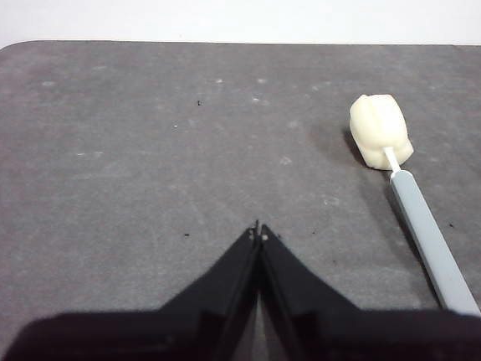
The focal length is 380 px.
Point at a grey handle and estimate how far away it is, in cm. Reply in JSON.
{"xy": [453, 291], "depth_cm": 24.3}
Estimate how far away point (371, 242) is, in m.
0.297
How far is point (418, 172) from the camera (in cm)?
38.7
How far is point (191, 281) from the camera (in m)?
0.258
